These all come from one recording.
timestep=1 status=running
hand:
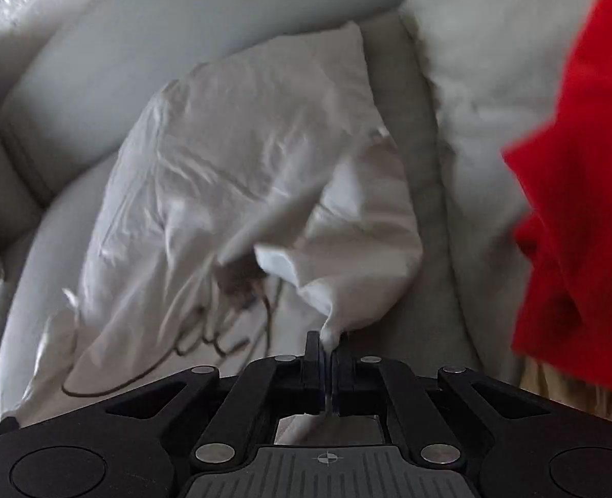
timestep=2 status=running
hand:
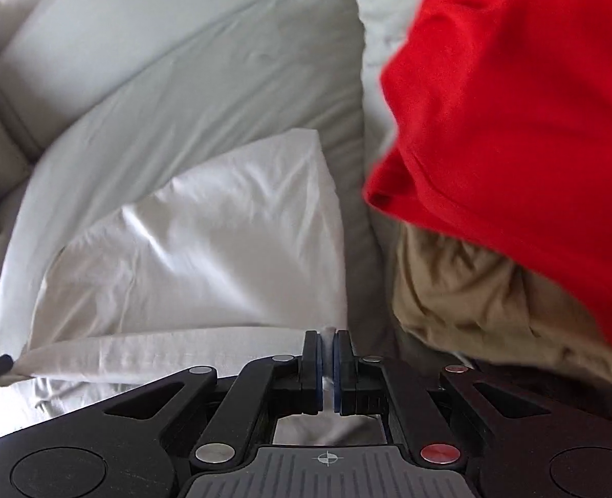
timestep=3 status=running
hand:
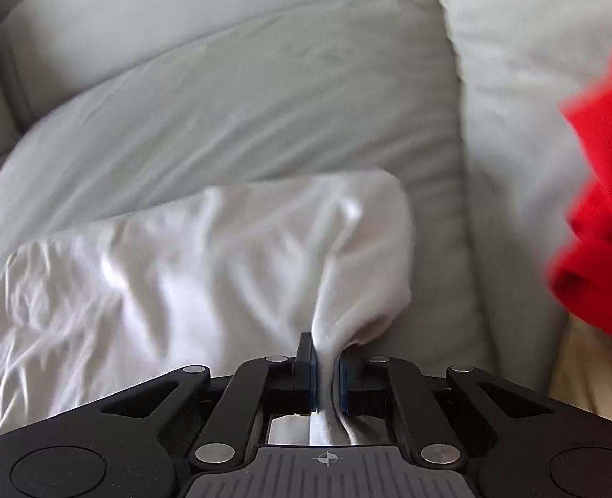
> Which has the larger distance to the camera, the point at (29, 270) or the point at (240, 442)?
The point at (29, 270)
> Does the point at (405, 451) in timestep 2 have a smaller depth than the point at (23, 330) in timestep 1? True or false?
True
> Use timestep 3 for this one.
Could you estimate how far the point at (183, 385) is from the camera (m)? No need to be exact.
0.08 metres
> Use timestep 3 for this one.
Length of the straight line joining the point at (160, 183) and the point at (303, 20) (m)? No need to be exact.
0.28 metres
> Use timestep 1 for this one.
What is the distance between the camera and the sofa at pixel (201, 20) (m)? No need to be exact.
0.47 metres
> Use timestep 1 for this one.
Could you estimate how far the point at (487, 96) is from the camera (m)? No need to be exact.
0.22 metres
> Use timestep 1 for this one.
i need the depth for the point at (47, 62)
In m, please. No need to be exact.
0.55 metres
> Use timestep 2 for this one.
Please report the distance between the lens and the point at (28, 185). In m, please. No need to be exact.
0.70 metres
